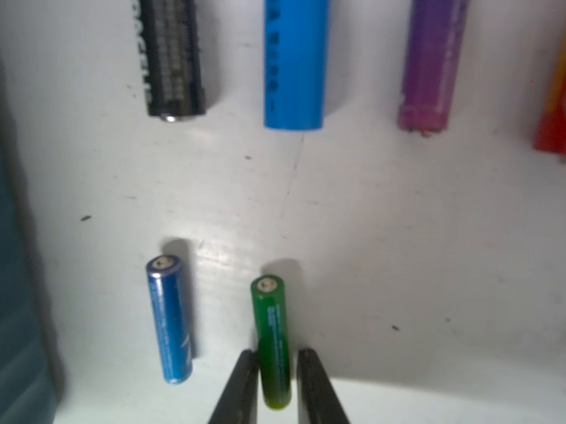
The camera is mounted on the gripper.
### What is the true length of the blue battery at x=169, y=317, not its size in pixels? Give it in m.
Approximately 0.044 meters

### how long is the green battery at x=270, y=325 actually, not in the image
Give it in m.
Approximately 0.045 meters

